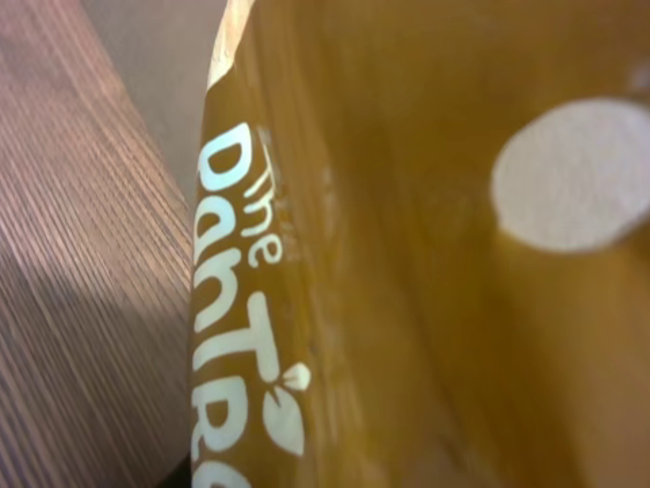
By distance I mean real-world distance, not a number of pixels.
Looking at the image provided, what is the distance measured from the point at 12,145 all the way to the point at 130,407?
13.7 cm

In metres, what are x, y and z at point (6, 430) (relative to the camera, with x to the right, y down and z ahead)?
(-0.108, 0.063, 0.150)

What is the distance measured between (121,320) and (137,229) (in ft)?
0.19

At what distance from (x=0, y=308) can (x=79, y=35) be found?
212 millimetres

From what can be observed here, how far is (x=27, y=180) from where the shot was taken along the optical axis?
0.21 meters

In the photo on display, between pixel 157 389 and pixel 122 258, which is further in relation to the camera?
pixel 122 258

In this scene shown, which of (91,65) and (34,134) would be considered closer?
(34,134)

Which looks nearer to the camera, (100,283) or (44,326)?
(44,326)

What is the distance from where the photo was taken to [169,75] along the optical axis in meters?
0.31

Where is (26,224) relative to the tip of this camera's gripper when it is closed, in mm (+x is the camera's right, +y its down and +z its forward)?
(-134, -43, 101)

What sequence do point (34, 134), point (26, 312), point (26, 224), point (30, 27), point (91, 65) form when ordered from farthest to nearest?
point (91, 65), point (30, 27), point (34, 134), point (26, 224), point (26, 312)

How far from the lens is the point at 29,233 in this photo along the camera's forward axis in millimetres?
194

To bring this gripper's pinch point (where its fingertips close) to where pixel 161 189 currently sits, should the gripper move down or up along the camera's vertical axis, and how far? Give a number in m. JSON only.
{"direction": "up", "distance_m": 0.069}

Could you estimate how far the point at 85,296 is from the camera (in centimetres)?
19.9

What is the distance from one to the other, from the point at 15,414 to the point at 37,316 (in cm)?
3.9

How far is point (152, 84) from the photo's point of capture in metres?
0.31

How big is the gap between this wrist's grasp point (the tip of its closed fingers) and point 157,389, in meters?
0.14

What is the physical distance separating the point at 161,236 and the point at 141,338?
68 mm

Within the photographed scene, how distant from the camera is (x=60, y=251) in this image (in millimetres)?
202

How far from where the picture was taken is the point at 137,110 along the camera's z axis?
0.30 m

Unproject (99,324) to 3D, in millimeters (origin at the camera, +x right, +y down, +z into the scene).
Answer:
(-101, 36, 197)

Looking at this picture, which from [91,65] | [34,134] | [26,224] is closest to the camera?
[26,224]

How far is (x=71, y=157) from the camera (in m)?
0.24

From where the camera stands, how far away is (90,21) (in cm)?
31.7

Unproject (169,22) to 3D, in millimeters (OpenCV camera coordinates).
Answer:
(-108, -155, 306)

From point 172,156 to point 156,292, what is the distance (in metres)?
0.11
